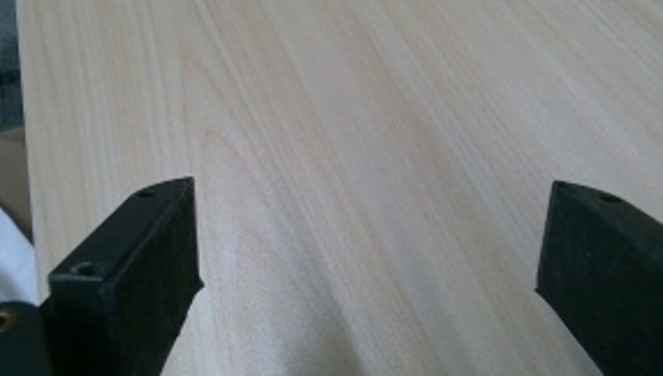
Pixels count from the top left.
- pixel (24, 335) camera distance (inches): 2.4
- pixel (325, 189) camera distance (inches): 6.4
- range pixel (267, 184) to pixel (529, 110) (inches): 3.5
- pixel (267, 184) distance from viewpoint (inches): 6.5
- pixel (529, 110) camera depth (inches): 6.4
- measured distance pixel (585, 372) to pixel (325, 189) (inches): 3.4
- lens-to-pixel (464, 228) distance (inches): 5.8
